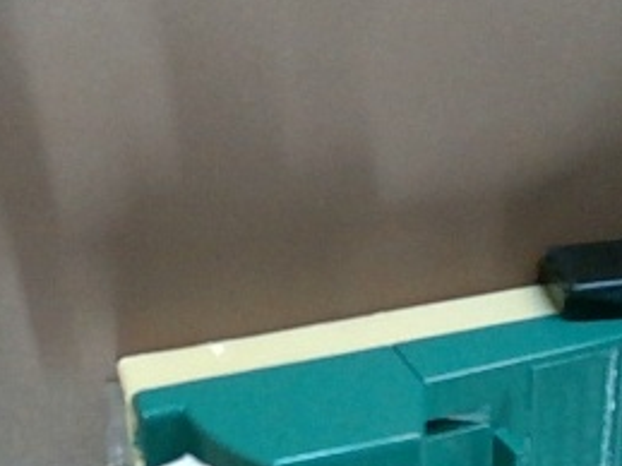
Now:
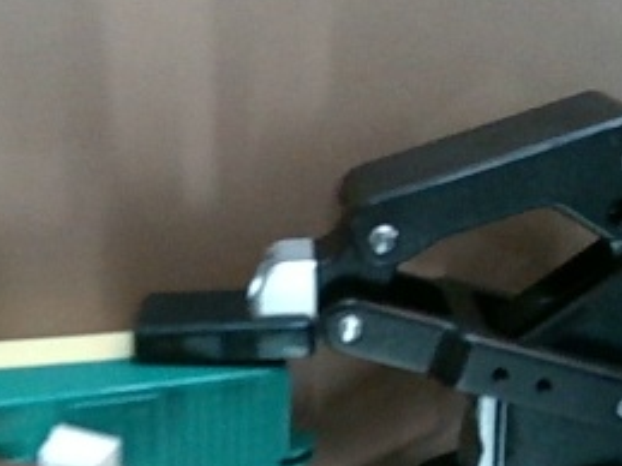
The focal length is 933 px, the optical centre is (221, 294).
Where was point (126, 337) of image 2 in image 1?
[536, 293]
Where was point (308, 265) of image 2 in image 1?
out of view
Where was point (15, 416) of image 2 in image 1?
[480, 382]
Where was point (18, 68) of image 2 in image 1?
[437, 28]
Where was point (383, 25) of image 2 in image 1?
out of view
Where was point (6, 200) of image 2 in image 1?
[419, 165]
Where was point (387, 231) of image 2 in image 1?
out of view
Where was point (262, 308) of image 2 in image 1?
out of view
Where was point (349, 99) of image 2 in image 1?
out of view
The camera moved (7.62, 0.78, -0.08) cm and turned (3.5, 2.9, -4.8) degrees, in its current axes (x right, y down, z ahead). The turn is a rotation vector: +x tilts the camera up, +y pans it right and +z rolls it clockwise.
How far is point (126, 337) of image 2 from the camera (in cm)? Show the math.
Same point in image 1: (536, 293)
Lens distortion: small
Corrected for the turn = (536, 293) rotated by (-3.5, -2.9, 4.8) degrees = (482, 374)
Parallax in x = 482 − 126 = 356 px
Pixels from centre = 482 − 221 = 261 px
Depth = (focal length × move right − pixels from centre × move ahead) / parallax = (933 × 7.62 − 261 × (-0.08)) / 356 = (7109.46 − (-20.88)) / 356 = 7130.34 / 356 = 20.0 cm
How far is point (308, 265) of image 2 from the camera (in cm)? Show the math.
Same point in image 1: out of view, so can't triangulate
Depth by eye ≈ 18.0 cm
